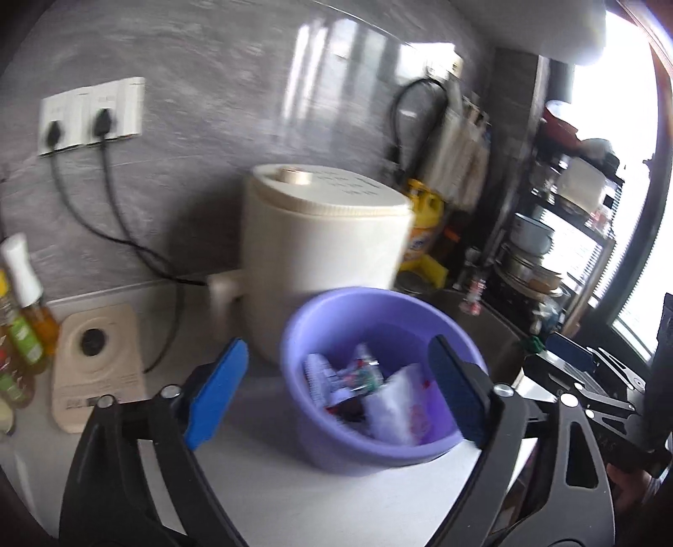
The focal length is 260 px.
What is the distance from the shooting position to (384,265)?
31.9 centimetres

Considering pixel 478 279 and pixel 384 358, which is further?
pixel 478 279

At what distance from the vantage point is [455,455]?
0.27 meters

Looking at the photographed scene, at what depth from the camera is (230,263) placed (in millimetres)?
458

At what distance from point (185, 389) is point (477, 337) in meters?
0.68

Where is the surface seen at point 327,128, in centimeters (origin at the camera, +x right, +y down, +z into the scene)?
(-1.6, -25.6, 41.6)

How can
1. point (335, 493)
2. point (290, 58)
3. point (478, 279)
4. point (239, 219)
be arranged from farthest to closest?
point (478, 279) → point (239, 219) → point (290, 58) → point (335, 493)

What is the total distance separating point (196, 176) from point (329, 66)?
0.949 ft

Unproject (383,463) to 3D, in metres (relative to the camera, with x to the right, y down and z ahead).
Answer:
(0.032, 0.131, 0.138)

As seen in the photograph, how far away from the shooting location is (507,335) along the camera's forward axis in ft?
1.80

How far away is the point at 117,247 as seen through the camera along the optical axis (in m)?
0.31

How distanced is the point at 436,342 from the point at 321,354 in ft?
0.69

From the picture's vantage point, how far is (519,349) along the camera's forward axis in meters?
0.50

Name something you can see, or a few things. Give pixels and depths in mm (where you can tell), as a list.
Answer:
- cream appliance (324, 252): 257 mm
- beige scale (97, 366)
- purple bucket (378, 446): 140 mm
- white printed wrapper (398, 406): 224 mm

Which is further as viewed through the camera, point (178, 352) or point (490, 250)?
point (490, 250)

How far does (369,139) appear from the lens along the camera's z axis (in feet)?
1.56

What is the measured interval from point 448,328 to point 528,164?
607 millimetres

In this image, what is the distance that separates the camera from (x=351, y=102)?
407 millimetres
